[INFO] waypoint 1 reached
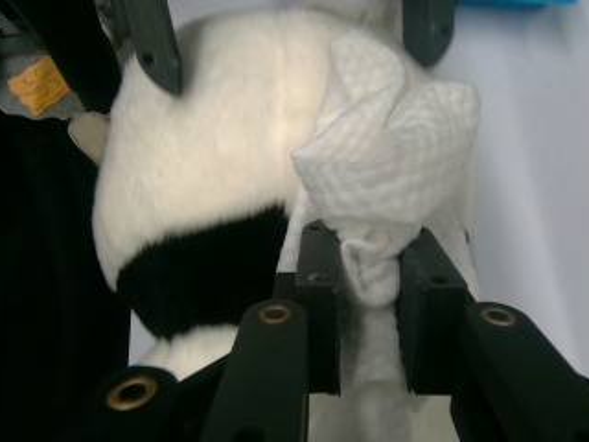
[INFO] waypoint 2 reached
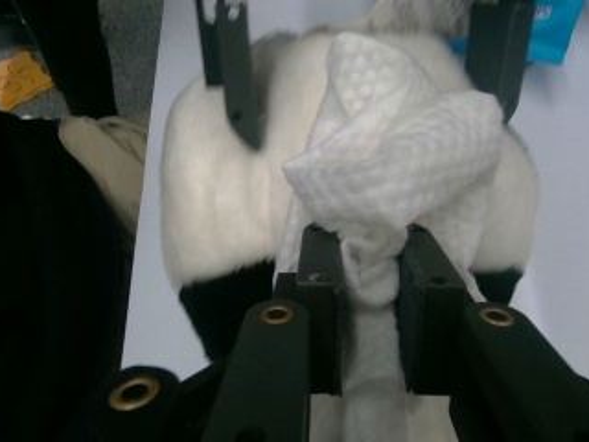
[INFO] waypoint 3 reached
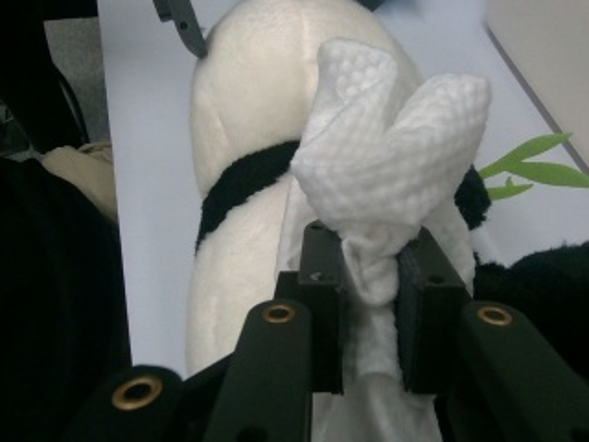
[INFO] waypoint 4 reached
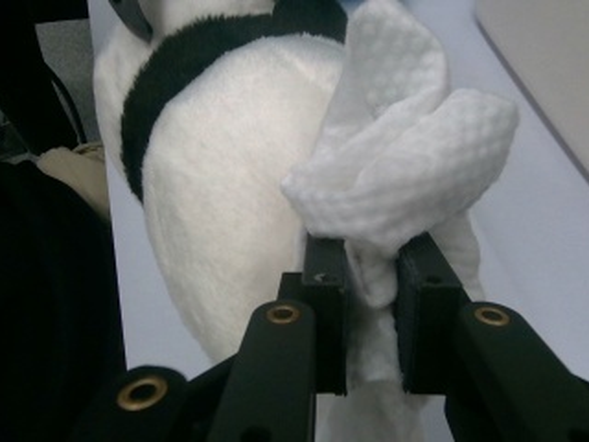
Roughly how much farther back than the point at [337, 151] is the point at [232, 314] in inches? 1.3in
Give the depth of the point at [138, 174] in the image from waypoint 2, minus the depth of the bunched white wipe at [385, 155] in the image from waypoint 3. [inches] 10.6in
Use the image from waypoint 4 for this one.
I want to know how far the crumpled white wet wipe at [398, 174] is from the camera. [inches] 3.1in
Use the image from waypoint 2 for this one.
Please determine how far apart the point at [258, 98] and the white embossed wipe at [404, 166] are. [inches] 2.7in
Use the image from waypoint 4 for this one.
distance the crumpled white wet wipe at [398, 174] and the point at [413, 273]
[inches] 0.8in
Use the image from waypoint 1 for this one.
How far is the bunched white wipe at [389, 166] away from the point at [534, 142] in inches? 8.0in
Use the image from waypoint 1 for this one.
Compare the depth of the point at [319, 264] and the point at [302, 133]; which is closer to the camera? the point at [319, 264]
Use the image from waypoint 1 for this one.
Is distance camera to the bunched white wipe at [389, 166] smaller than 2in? no
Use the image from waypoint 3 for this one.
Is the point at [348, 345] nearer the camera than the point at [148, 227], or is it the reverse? the point at [348, 345]
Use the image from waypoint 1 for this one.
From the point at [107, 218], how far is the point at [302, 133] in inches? 2.8in
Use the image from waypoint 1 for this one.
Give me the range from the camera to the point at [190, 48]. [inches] 5.1in
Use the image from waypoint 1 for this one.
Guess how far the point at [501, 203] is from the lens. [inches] 8.8in
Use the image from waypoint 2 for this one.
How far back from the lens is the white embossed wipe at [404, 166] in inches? 3.3in
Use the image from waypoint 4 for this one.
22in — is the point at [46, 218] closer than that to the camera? yes
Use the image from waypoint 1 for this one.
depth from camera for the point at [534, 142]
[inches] 9.2in
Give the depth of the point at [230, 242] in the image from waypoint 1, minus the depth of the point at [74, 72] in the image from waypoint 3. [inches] -51.0in
